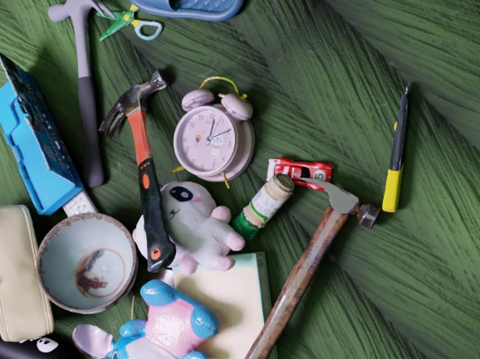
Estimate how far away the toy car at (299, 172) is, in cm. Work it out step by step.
Edge pixels: (267, 169), (332, 177)
True size ≈ 9.4 cm
Size in the image = √((332 - 267)² + (177 - 169)²) = 65 px
Focal length ≈ 760 px
Depth = focal length × true size / size in the image = 760 × 9.4 / 65 = 109.9 cm
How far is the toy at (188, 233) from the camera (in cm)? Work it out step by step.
Edge pixels: (133, 238), (244, 238)
True size ≈ 16.3 cm
Size in the image = 244 - 133 = 111 px
Depth = focal length × true size / size in the image = 760 × 16.3 / 111 = 111.6 cm
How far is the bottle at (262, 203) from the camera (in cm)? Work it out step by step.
Edge pixels: (289, 176), (239, 233)
True size ≈ 10.9 cm
Size in the image = √((289 - 239)² + (233 - 176)²) = 76 px
Depth = focal length × true size / size in the image = 760 × 10.9 / 76 = 109.0 cm
